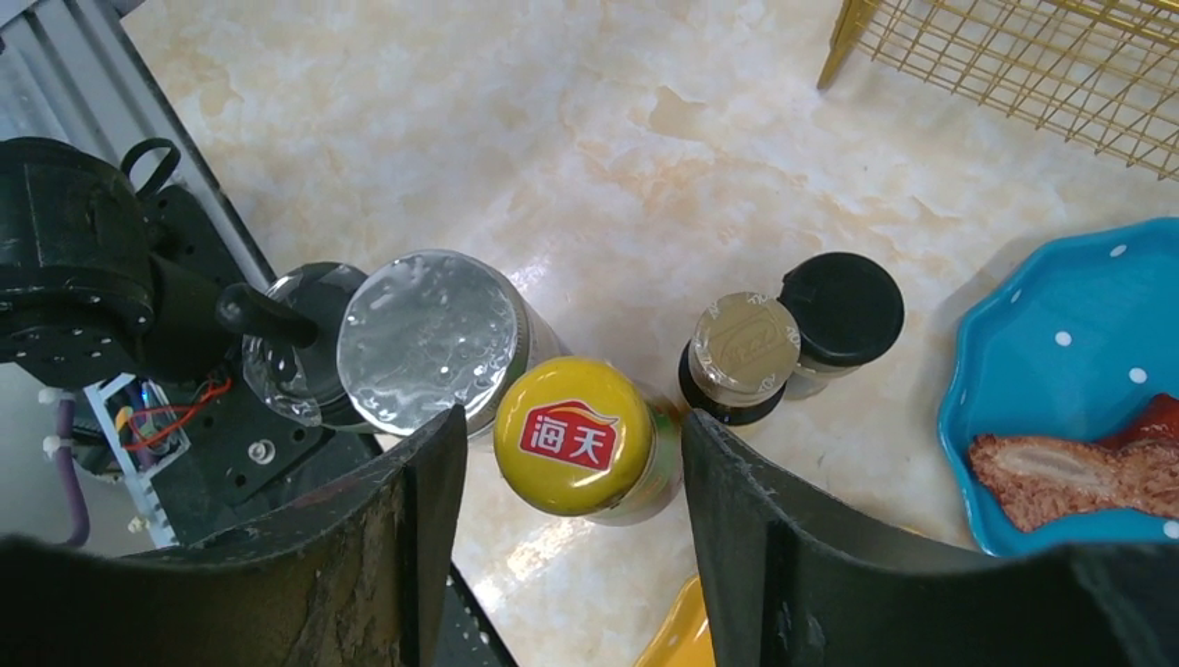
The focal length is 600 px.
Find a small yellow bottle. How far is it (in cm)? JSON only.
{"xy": [587, 430], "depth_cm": 12.2}
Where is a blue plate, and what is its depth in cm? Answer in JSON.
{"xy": [1069, 336], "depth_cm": 27.8}
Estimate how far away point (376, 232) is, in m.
0.356
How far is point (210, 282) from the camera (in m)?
0.326
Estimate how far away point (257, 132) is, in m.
0.385
